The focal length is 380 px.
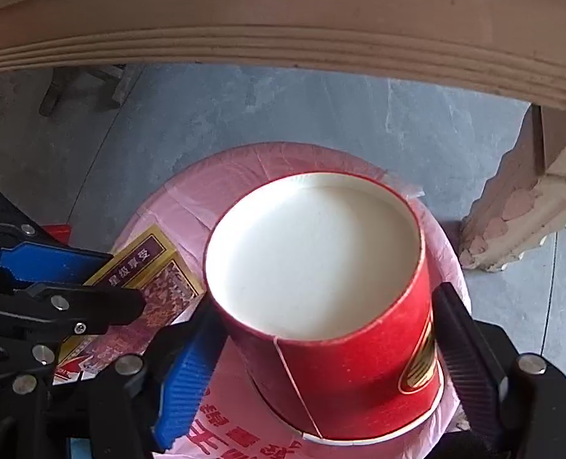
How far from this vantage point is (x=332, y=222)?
9.5 cm

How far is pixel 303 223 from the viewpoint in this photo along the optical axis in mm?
96

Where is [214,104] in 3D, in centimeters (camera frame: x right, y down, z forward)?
(-12.3, -21.6, 63.7)

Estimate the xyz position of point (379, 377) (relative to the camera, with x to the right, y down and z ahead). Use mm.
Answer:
(23, 37, 88)

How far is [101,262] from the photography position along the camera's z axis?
159 mm

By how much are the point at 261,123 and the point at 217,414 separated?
1.458 ft

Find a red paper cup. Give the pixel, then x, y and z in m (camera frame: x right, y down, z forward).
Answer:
(352, 358), at (0.014, 0.028, 0.078)

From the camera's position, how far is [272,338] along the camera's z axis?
76 mm

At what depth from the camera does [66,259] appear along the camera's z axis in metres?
0.145

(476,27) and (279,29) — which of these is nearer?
(476,27)

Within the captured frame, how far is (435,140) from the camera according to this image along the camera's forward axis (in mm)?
529

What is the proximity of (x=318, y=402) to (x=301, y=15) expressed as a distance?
151 millimetres

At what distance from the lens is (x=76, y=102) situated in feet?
2.409

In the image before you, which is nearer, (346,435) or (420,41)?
(346,435)

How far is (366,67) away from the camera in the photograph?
17.5 cm

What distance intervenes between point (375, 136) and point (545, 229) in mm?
321

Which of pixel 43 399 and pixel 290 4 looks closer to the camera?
pixel 43 399

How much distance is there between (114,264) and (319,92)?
519 mm
